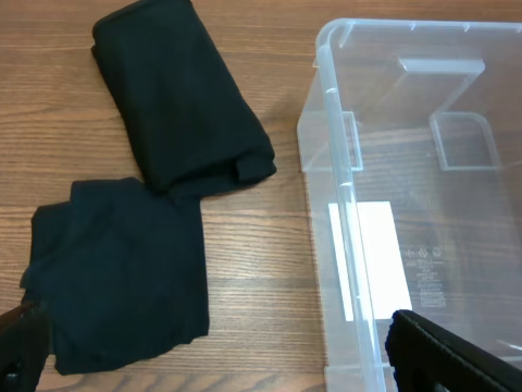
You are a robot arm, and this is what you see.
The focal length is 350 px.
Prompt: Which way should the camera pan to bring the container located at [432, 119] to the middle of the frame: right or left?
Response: right

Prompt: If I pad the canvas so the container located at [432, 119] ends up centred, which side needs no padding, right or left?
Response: left

